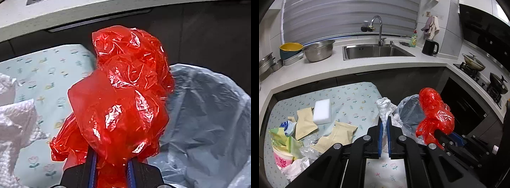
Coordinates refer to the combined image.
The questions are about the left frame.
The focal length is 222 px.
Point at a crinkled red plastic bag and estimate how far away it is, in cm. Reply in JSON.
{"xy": [121, 104], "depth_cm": 10.5}
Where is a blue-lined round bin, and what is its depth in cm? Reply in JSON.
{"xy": [213, 136], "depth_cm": 43.1}
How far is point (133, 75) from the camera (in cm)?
12.4
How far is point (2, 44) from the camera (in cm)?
53.3
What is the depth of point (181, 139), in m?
0.51
